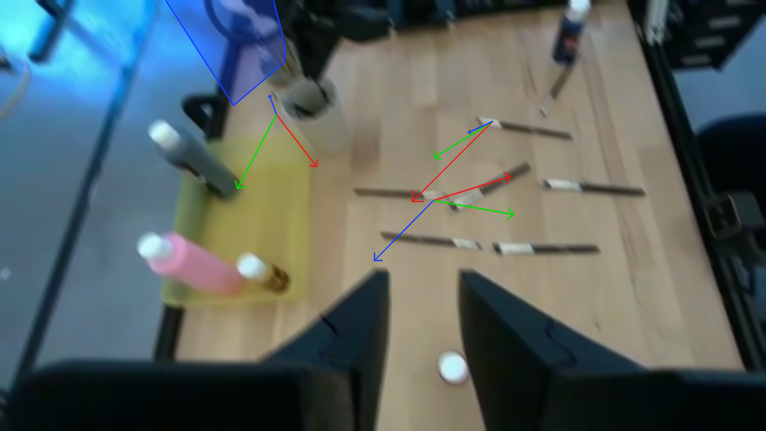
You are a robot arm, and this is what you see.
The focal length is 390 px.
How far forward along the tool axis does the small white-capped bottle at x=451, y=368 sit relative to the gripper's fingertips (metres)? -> Only counting the approach direction, the small white-capped bottle at x=451, y=368 is forward of the fingertip plane by 0.22 m.
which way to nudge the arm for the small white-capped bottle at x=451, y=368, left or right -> The small white-capped bottle at x=451, y=368 is positioned to the gripper's right.
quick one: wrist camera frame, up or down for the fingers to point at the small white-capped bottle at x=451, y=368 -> To point straight at the small white-capped bottle at x=451, y=368, the robot's hand shifts in its camera picture down.
